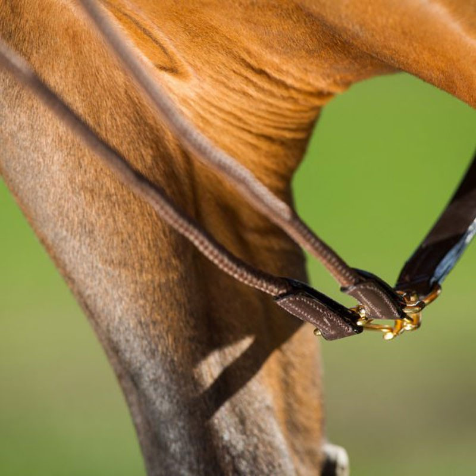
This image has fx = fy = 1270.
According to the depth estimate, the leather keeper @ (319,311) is 91.5 centimeters from the camera.
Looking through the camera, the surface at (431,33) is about 83.2 centimeters away.
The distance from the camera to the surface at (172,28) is 89.5 centimeters.
